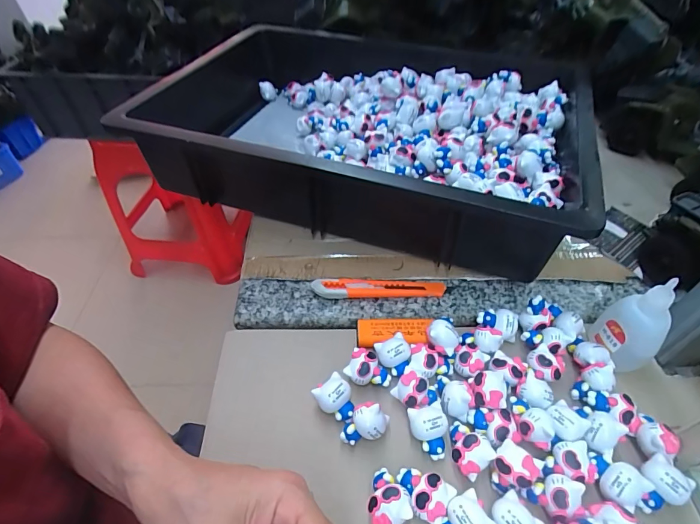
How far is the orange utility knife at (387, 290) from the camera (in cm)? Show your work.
Edge pixels: (310, 287), (446, 287)
Real span across the line of sight ≈ 12.4 cm
Apparent span = 446 - 310 = 136 px
Focal length ≈ 390 px
Distance = focal length · real span / apparent span = 390 · 12.4 / 136 = 35.6 cm
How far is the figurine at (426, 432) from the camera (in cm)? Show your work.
Edge pixels: (423, 406), (438, 460)
Real span across the line of sight ≈ 3.9 cm
Apparent span = √((438 - 423)² + (460 - 406)²) = 56 px
Distance = focal length · real span / apparent span = 390 · 3.9 / 56 = 27.2 cm
